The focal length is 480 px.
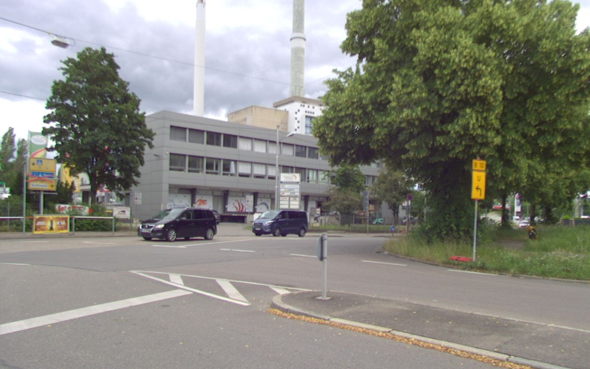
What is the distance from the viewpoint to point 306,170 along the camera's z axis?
69859 mm

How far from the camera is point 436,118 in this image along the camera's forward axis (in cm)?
1740

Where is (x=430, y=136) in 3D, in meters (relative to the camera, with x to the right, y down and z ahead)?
(4.92, -1.70, 17.75)

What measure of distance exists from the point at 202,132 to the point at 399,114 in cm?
4368

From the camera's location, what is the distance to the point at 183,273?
11311mm

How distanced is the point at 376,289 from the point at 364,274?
2.69 meters

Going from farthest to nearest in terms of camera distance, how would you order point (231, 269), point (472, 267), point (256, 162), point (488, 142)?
point (256, 162) > point (488, 142) > point (472, 267) > point (231, 269)

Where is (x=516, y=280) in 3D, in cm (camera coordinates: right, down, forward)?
(587, 248, 1283)

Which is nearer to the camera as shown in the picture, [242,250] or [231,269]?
[231,269]

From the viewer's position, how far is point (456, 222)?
753 inches

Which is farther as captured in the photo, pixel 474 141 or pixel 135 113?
pixel 135 113

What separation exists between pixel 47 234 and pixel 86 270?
46.1 feet

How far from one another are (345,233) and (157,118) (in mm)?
25385

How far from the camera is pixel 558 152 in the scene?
55.5ft

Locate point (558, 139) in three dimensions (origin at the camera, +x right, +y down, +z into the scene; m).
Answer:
(8.88, -1.45, 16.57)

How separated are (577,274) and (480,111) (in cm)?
588

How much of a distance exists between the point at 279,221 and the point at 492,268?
69.2 feet

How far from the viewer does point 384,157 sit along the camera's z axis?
77.3 ft

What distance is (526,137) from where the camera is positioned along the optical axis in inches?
729

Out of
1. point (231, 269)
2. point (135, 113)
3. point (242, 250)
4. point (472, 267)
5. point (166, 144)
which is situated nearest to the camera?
point (231, 269)

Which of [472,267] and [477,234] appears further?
[477,234]

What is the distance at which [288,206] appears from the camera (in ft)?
155

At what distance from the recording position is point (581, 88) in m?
16.1
